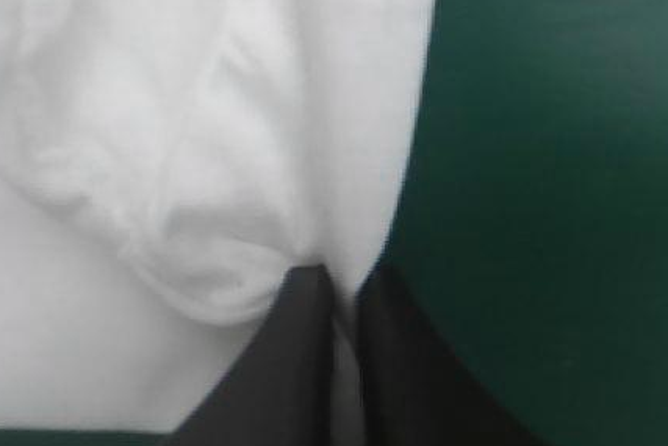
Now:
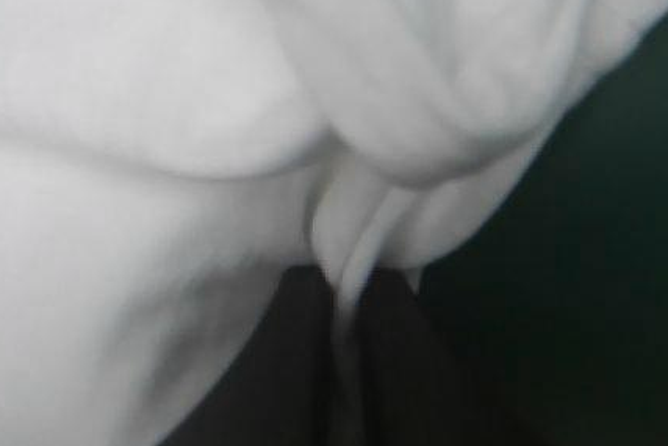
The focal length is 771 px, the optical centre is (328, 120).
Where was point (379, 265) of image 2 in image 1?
moved
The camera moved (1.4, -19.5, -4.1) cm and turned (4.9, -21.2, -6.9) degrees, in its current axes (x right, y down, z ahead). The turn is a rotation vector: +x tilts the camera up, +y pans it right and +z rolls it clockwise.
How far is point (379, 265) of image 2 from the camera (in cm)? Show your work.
In image 1: it moved, so can't triangulate
Estimated depth ≈ 11.6 cm
